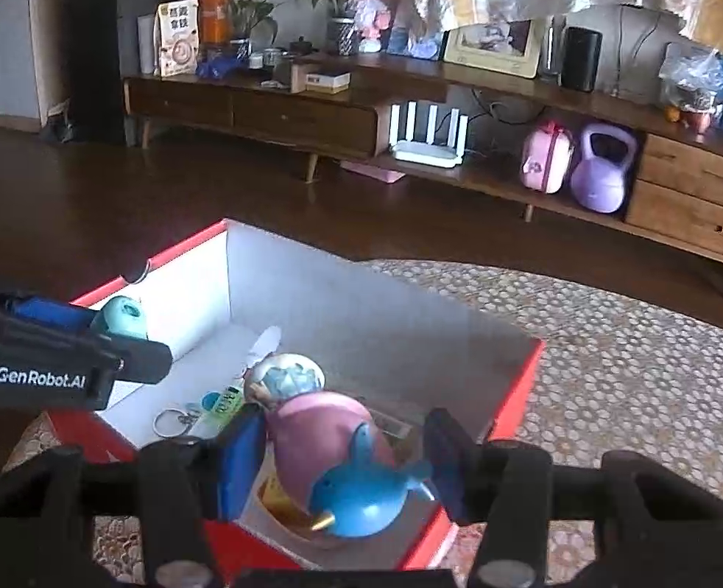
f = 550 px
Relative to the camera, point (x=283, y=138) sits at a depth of 1920 millimetres.
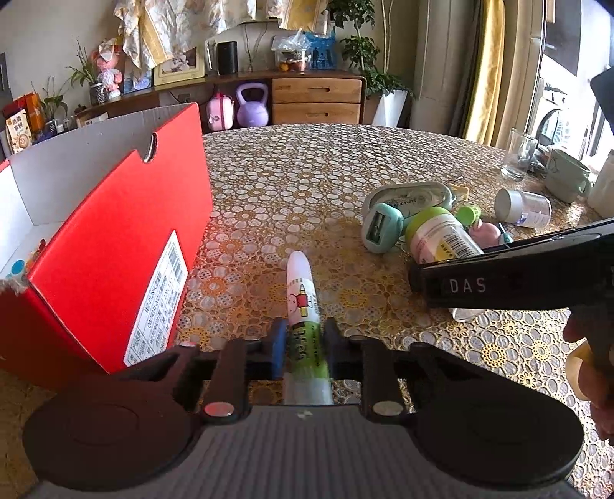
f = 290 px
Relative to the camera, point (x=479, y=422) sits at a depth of 45 millimetres.
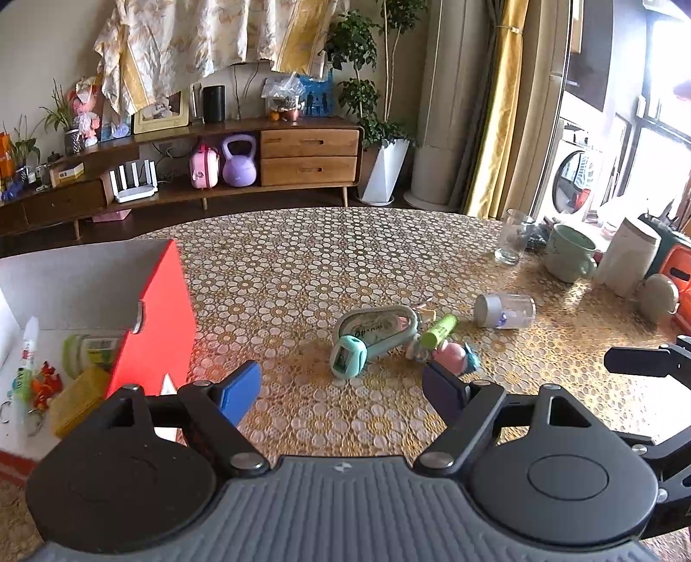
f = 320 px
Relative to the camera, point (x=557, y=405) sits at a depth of 76 millimetres.
